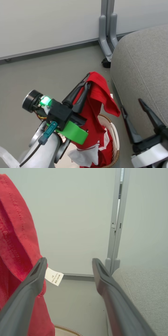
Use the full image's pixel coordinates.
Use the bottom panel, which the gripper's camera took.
Depth of point (17, 245) from the viewer? Tell me briefly.
Answer:
11.2 centimetres, roughly.
I'm checking: point (73, 193) further than 180 centimetres from the camera?
Answer:
Nope.
Depth to point (136, 182), please. Answer in a sentence.
Answer:
That's 74.6 centimetres.
Estimate the distance that separates point (136, 182) and point (73, 193). Tell me briefly.
Answer:
~39.0 centimetres
How far does point (157, 213) lie from the point of view of this shot? Answer in a sentence.
Answer:
It's roughly 80.7 centimetres from the lens.
How far does the camera sit from point (127, 243)? Answer in a sentence.
Answer:
Point (127, 243) sits about 88.3 centimetres away.
Camera-to-point (155, 204) range? Answer in a sentence.
Answer:
It's 78.7 centimetres away.
Let me know the depth of point (89, 229). Tell me briefly.
Answer:
Roughly 85.2 centimetres from the viewpoint.
